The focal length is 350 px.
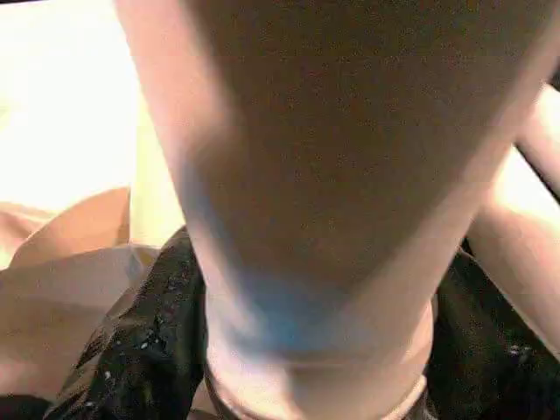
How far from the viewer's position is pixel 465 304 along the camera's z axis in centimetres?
7.0

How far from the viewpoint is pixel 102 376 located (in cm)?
5.7

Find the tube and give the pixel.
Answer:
(333, 175)
